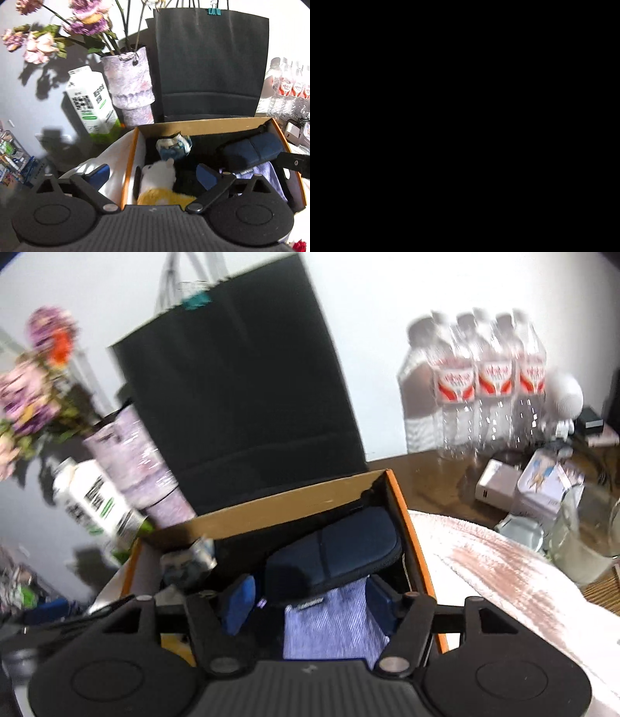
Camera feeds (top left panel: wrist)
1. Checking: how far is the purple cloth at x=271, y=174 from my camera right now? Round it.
21 cm
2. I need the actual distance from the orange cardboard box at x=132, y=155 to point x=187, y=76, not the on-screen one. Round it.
21 cm
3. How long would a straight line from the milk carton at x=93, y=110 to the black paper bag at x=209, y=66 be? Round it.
29 cm
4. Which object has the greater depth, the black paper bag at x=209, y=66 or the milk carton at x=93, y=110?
the milk carton
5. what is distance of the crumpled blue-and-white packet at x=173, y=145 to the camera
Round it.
29 cm
